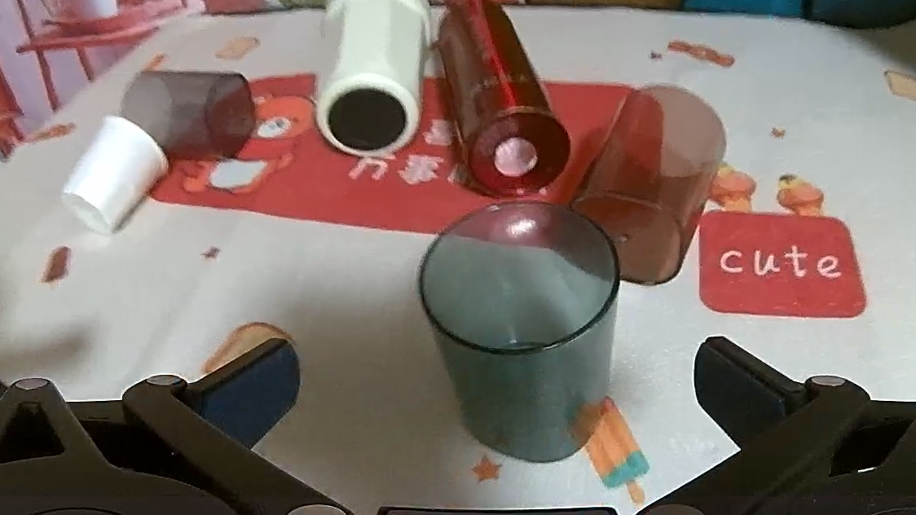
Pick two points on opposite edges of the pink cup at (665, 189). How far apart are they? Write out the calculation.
Real size ≈ 5.9 cm
Edges: (598, 156), (703, 208)
Apparent size = √((703 - 598)² + (208 - 156)²) = 117 px
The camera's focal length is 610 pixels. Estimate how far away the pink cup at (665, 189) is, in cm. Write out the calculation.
Depth = focal length · real size / apparent size = 610 · 5.9 / 117 = 30.8 cm
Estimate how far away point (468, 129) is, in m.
0.353
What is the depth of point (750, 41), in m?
0.503
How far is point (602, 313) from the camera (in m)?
0.185
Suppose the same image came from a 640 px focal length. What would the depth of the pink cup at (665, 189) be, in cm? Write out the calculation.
Depth = focal length · real size / apparent size = 640 · 5.9 / 117 = 32.3 cm
